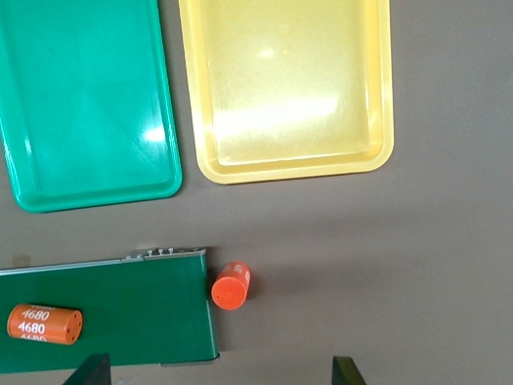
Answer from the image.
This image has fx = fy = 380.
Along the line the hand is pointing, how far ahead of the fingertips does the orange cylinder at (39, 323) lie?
33.0 centimetres.
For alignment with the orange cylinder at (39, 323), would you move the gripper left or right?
Left.
